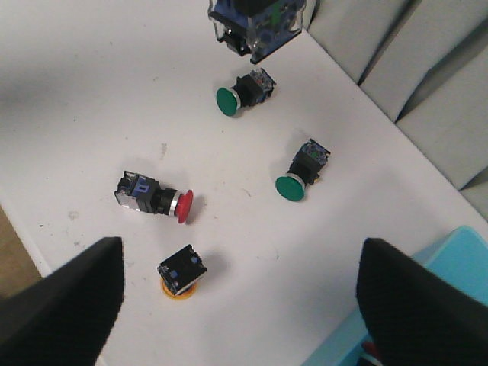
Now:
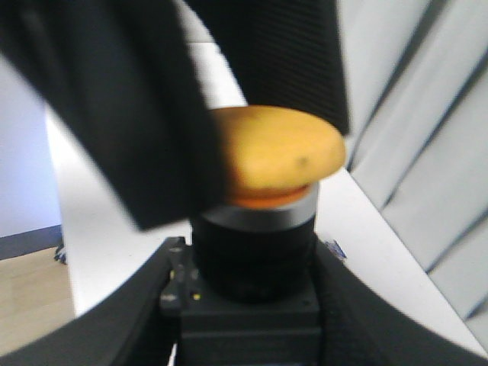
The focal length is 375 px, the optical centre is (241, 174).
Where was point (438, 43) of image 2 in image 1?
out of view
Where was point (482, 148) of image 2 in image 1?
out of view
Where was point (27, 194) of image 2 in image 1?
out of view
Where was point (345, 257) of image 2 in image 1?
[274, 85]
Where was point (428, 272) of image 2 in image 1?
[358, 84]
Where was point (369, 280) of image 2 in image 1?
[301, 103]
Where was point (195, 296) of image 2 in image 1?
moved
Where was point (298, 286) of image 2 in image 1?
moved
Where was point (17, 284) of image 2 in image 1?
out of view
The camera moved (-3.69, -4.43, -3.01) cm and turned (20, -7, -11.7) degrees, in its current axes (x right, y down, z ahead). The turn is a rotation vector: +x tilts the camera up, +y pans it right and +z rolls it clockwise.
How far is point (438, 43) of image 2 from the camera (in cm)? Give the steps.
In image 1: out of view, so can't triangulate
Depth by eye ≈ 45.2 cm
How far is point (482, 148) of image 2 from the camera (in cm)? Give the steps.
In image 1: out of view, so can't triangulate
Depth by eye ≈ 44.2 cm
